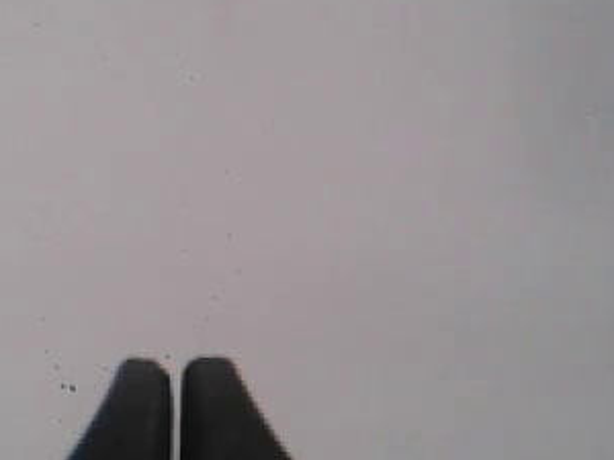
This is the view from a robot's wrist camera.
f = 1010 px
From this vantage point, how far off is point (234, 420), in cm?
10.2
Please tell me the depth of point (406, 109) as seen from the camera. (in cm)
70.0
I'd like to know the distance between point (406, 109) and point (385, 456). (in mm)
238
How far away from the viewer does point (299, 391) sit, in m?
0.733
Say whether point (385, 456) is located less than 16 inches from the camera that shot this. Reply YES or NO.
NO
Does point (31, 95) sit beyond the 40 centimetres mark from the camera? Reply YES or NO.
YES
